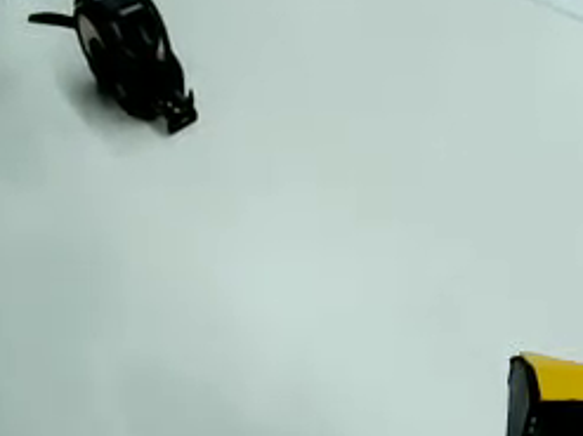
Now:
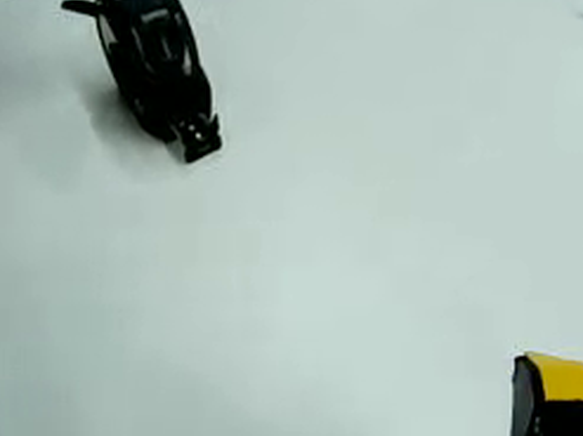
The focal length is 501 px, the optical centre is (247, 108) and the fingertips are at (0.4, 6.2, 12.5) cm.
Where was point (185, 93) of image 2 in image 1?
[161, 75]
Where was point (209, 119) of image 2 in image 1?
[185, 95]
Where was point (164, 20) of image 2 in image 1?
[139, 12]
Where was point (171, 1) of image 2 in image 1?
out of view
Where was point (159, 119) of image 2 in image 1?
[141, 100]
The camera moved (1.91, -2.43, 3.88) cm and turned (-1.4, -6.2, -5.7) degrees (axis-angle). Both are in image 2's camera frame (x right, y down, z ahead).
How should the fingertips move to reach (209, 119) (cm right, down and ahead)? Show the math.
Match in image 1: (185, 95)
Lens distortion: small
With the camera's turn undone = (185, 95) rotated by (1.4, 6.2, 5.7) degrees = (242, 80)
Parallax in y = 80 - 119 = -39 px
Pixels from centre = 80 - 108 = -28 px
Depth = (focal length × move down - pixels from centre × move ahead) / parallax = (501 × (-2.43) - (-28) × 3.88) / (-39) = (-1217.43 - (-108.64)) / (-39) = -1108.79 / (-39) = 28.4 cm
Right of the camera = (x - centre x) × depth / focal length = (209 - 247) × 28.4 / 501 = -2.2 cm
Down from the camera = (y - centre y) × depth / focal length = (119 - 108) × 28.4 / 501 = 0.6 cm
Offset = (right, down, depth) - fingertips = (-2.2, 0.6, 28.4) - (0.4, 6.2, 12.5) = (-2.6, -5.6, 15.9) cm
If I closed now, would that point be between the fingertips? no
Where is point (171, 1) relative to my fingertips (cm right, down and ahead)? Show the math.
Match in image 1: out of view, so can't triangulate
Depth by eye ≈ 29.3 cm
Right of the camera ≈ -4.6 cm
Down from the camera ≈ -6.4 cm
Offset = (right, down, depth) - fingertips = (-4.6, -6.4, 29.3) - (0.4, 6.2, 12.5) = (-5.0, -12.6, 16.8) cm
If I closed now, would that point be between the fingertips? no
